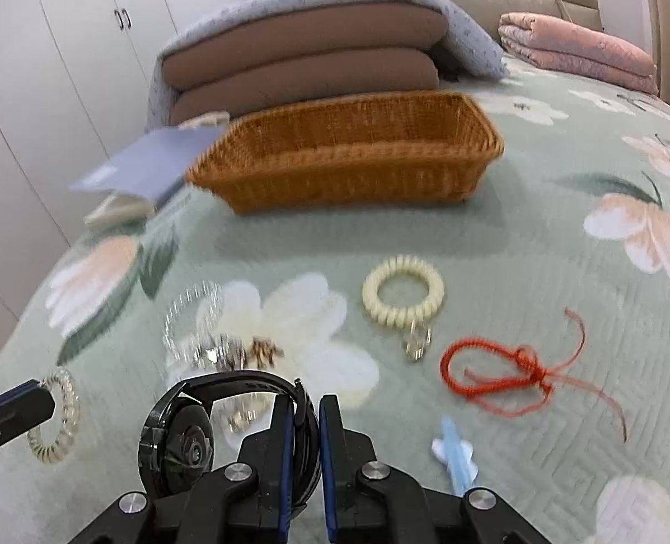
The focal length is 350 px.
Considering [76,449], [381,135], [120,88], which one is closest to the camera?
[76,449]

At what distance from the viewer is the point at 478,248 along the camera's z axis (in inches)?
9.50

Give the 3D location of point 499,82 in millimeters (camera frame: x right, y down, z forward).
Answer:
(403, -471, 677)

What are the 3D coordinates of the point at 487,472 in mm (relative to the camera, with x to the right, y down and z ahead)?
(73, 89, 128)

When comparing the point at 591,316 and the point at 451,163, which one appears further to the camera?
the point at 451,163

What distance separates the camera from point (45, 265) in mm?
873

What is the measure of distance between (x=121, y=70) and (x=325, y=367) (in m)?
1.717

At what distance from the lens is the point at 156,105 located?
2.241 ft

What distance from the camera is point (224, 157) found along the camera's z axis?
0.348 metres

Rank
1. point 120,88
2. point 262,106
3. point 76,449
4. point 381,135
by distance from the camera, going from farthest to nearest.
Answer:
point 120,88, point 262,106, point 381,135, point 76,449

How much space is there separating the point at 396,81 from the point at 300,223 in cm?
50.1

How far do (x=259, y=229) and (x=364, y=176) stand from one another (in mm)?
107

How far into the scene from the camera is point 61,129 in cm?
90.6

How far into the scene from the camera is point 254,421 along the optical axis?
0.170 m

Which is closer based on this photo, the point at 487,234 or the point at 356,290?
the point at 356,290

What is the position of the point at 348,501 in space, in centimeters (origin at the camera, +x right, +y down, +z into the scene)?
(0.4, 5.1, 6.5)

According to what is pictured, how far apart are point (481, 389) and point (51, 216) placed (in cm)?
132.5

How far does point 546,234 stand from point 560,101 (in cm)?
56.6

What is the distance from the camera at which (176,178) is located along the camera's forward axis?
1.422 feet

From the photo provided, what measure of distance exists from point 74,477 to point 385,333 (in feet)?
0.748

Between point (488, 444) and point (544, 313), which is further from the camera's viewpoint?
point (544, 313)

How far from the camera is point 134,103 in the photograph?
1288mm

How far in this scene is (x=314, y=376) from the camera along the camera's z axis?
186 millimetres
